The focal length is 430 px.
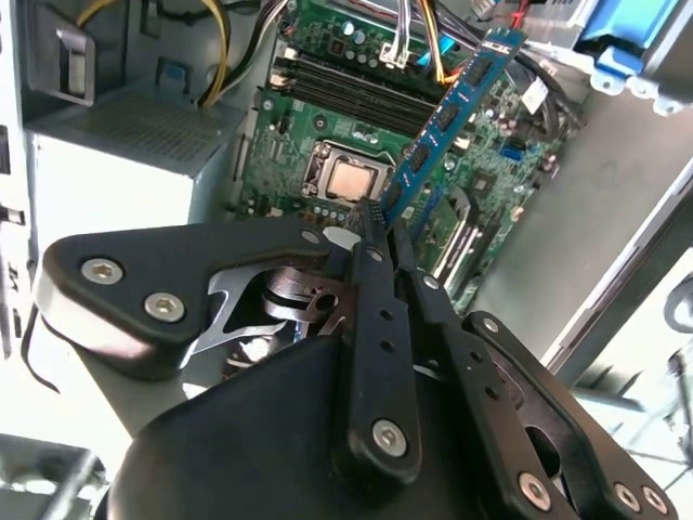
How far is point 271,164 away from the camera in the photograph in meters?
0.364

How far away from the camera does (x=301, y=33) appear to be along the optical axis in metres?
0.312

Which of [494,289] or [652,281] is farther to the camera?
[494,289]

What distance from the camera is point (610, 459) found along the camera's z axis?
0.088 m

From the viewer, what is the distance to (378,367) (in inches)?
3.12

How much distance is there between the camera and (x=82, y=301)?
0.226 ft

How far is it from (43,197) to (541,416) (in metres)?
0.250

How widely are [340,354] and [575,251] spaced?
27.8 centimetres

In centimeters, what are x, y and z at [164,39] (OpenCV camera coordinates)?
(-13.8, -16.5, 32.3)

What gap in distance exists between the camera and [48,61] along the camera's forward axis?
192 millimetres

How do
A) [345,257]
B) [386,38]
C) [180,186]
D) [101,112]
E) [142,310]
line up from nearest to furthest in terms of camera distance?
[142,310] < [345,257] < [180,186] < [101,112] < [386,38]

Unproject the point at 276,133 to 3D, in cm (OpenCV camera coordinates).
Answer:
(-5.6, -10.0, 35.1)

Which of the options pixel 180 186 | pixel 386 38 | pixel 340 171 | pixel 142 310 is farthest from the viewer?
pixel 340 171

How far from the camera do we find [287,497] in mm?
58

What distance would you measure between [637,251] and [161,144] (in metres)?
0.272

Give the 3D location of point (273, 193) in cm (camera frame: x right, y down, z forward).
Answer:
(-6.3, -5.5, 37.7)

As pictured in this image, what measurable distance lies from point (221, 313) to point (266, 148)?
28.2 cm

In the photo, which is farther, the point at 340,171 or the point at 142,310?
the point at 340,171

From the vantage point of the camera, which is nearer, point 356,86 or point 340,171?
point 356,86

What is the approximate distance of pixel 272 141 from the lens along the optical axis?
354 millimetres

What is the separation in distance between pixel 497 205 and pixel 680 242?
16.7 cm

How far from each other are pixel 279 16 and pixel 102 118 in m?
0.144

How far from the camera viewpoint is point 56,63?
0.194 m
